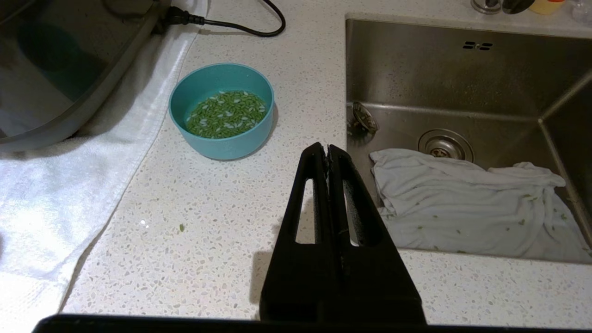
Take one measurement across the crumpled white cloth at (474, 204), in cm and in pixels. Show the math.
True span ≈ 36.6 cm
Edge pixels: (379, 196), (571, 213)
Span in pixels = √((571 - 379)² + (213 - 196)²) = 193 px
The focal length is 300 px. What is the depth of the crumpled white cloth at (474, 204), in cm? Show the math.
Depth = focal length × true span / span in pixels = 300 × 36.6 / 193 = 56.9 cm
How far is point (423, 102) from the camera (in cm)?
63.9
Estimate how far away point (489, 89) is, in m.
0.60
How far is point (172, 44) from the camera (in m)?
0.43
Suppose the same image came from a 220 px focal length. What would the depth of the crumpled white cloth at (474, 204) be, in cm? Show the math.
Depth = focal length × true span / span in pixels = 220 × 36.6 / 193 = 41.7 cm
